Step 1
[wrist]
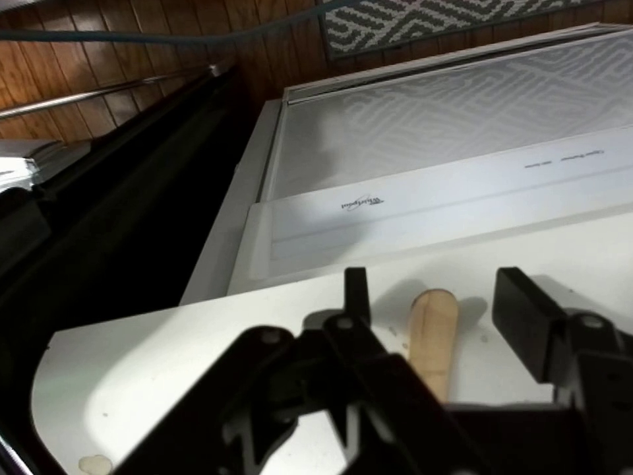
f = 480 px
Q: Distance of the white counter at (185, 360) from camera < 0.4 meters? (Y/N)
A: Y
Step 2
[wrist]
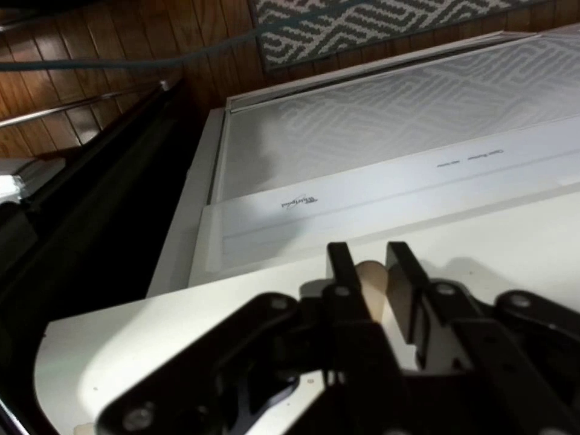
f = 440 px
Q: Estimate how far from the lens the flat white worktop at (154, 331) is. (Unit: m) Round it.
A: 0.20 meters
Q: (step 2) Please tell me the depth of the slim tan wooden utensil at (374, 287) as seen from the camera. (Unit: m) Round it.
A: 0.18 meters
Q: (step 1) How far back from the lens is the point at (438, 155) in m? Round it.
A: 0.43 meters
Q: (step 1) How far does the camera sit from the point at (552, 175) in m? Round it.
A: 0.31 meters
